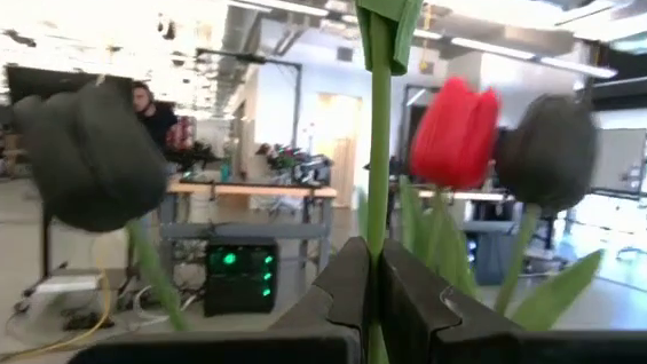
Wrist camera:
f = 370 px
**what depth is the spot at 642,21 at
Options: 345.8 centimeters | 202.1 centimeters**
345.8 centimeters

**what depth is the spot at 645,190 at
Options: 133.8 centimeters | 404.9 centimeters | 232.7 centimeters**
404.9 centimeters

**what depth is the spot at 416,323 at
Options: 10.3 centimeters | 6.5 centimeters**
6.5 centimeters

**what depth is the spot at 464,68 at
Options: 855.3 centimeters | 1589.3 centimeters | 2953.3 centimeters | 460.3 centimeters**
460.3 centimeters

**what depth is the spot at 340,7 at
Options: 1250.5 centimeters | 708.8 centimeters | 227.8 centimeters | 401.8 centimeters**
401.8 centimeters

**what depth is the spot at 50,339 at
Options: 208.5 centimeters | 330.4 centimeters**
208.5 centimeters

